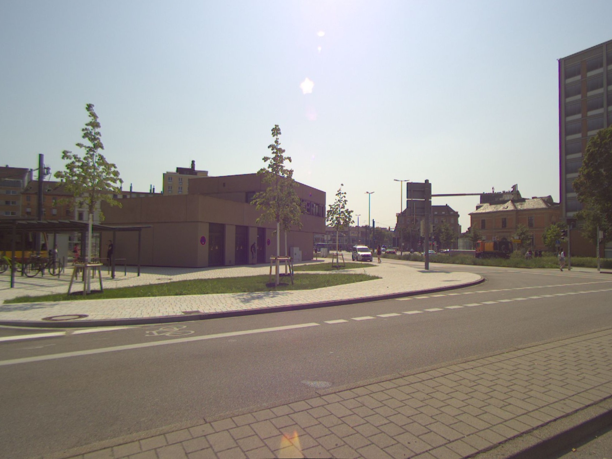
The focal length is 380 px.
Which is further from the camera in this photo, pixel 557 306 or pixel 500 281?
pixel 500 281

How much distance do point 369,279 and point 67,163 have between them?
37.5 ft

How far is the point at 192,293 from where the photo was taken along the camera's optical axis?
10.9m

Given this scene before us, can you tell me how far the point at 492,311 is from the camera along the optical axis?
26.5ft

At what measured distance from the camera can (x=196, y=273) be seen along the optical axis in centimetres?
1970

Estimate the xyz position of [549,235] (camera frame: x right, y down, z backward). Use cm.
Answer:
(3800, 93, -5881)

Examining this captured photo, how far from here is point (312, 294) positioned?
10.3 metres

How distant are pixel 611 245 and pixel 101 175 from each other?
2735 inches

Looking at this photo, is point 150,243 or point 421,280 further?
point 150,243

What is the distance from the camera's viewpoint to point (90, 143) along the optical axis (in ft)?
40.2

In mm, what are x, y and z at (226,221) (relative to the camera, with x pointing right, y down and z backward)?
(-5729, -573, -26981)

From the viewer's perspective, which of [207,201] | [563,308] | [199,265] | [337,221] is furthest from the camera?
[337,221]

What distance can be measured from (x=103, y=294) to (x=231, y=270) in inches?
420

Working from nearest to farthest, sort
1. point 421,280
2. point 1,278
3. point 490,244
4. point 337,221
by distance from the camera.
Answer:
point 421,280, point 1,278, point 337,221, point 490,244

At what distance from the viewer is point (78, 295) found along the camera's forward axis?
1087 centimetres

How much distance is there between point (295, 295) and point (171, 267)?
13596mm

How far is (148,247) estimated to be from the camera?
25.5 meters

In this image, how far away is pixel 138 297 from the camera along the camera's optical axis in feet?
33.0

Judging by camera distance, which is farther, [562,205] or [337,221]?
[562,205]

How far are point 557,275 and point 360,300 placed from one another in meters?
14.0

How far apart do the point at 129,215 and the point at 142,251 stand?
8.89ft

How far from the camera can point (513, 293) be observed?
439 inches

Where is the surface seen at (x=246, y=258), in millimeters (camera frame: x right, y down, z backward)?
(-4575, 2182, -29192)
